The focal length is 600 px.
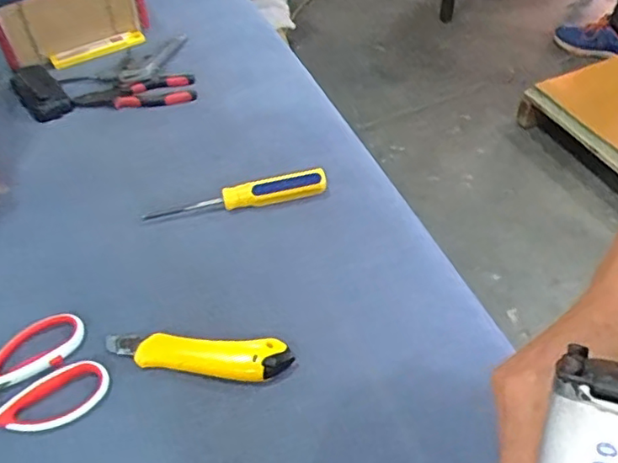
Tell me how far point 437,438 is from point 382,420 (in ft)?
0.15

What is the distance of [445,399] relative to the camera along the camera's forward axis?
1.688 feet

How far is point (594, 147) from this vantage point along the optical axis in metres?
1.75

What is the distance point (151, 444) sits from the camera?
0.49 m

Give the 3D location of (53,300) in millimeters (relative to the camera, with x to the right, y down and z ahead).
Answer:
(-256, 69, 604)

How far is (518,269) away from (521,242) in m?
0.10

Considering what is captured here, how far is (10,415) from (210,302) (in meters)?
0.19

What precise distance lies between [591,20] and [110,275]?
83.80 inches

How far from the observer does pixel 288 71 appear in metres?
0.94

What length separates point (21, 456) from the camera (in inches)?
18.99

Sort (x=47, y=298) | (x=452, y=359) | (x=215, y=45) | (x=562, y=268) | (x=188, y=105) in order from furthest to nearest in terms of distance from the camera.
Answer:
1. (x=562, y=268)
2. (x=215, y=45)
3. (x=188, y=105)
4. (x=47, y=298)
5. (x=452, y=359)

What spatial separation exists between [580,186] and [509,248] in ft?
1.07

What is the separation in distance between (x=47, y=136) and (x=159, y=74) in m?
0.17

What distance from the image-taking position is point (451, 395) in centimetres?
51.7

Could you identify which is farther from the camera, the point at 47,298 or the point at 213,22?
the point at 213,22

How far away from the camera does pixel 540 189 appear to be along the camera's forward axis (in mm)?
1723

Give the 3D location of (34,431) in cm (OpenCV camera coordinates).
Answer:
(-22.7, 16.5, 49.8)

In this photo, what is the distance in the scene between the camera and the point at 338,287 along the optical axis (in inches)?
23.31

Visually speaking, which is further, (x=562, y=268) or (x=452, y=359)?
(x=562, y=268)

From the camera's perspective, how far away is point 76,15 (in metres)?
0.84

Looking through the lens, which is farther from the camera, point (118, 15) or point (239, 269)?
point (118, 15)

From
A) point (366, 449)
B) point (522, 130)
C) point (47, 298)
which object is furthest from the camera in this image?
point (522, 130)

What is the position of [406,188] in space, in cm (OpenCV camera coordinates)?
(28.6, -12.7, 177.1)
